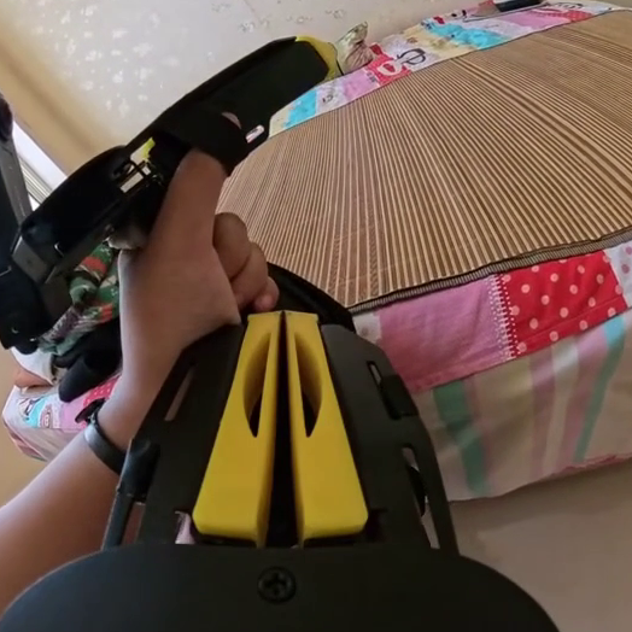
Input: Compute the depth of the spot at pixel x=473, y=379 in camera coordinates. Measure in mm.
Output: Approximately 288 millimetres.
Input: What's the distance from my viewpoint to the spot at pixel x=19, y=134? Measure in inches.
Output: Approximately 53.3 inches.
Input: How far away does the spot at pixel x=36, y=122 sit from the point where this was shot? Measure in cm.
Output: Somewhere near 143.5 centimetres.
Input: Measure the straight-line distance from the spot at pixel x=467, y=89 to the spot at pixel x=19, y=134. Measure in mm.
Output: Looks like 2277 millimetres.
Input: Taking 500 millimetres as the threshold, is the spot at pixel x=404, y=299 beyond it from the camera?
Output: nope
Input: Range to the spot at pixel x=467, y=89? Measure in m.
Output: Approximately 0.602 metres.
